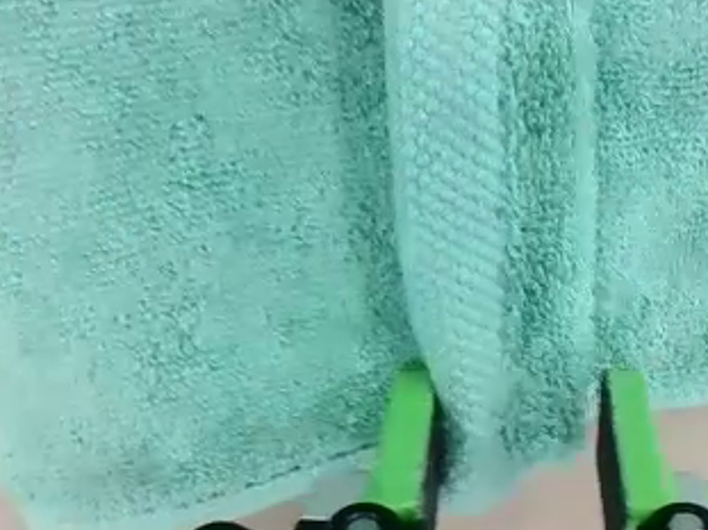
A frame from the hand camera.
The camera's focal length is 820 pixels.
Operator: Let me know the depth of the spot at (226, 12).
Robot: Approx. 128 mm.
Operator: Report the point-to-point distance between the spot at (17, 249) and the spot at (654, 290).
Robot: Approx. 116 mm.
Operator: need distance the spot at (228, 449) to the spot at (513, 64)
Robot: Approx. 88 mm.
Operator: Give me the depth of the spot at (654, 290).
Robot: Approx. 148 mm.
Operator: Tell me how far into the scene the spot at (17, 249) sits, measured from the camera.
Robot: Approx. 137 mm.
